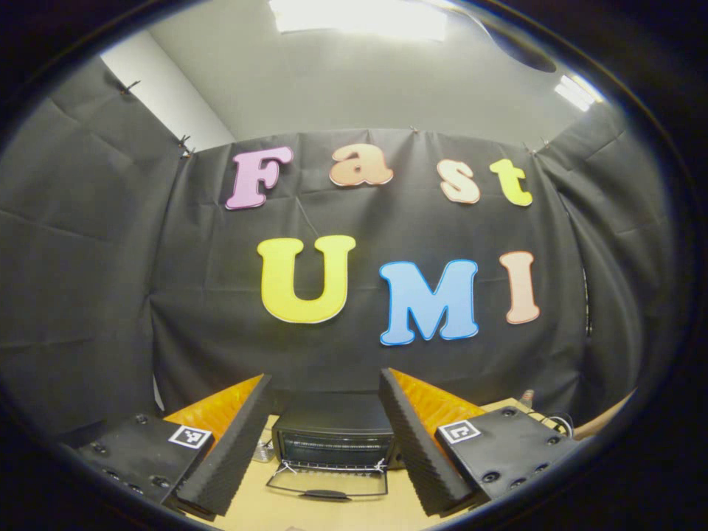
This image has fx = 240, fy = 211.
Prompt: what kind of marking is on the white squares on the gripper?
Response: black and white square tag patterns

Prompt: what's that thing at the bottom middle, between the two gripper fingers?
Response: a black toaster oven with its door open

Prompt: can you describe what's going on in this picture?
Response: a fisheye view looks out past two gripper fingers at a small black toaster oven with its door open, sitting on a light wooden table. behind it hang black cloth sheets with big colorful letters spelling "fast umi". there are bright lights on the ceiling above.

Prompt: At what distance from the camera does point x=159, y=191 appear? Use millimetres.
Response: 771 millimeters

